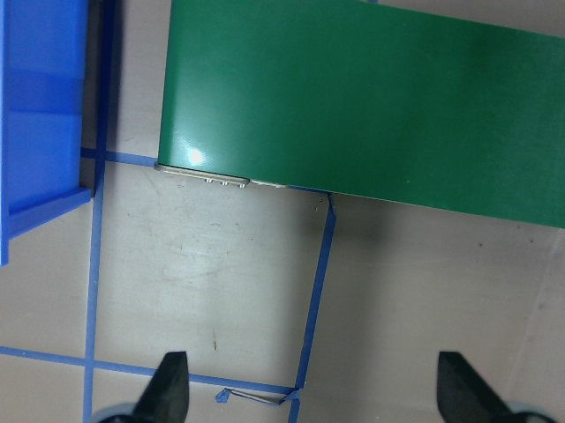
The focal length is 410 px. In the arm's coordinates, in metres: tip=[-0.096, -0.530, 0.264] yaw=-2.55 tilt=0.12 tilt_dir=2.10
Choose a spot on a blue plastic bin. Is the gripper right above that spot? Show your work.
Blue plastic bin: pixel (44, 31)
Spot straight below the gripper: (298, 211)
Gap right in the image ≈ -0.197 m
Gap up in the image ≈ 0.160 m
Image right, in the arm's axes = (cos(yaw), sin(yaw)) = (cos(-2.55), sin(-2.55)) = (-0.830, -0.558)
Image up, in the arm's axes = (-sin(yaw), cos(yaw)) = (0.558, -0.830)
Move = gap right * image right + gap up * image up = -0.197 * (-0.830, -0.558) + 0.160 * (0.558, -0.830) = (0.253, -0.023) m
Goal = tip + move = (-0.096, -0.530) + (0.253, -0.023) = (0.157, -0.553) m
Length of the move = sqrt(0.253^2 + (-0.023)^2) = 0.254 m
Lined up (within 0.02 m)? 0.254 >= 0.02, so no
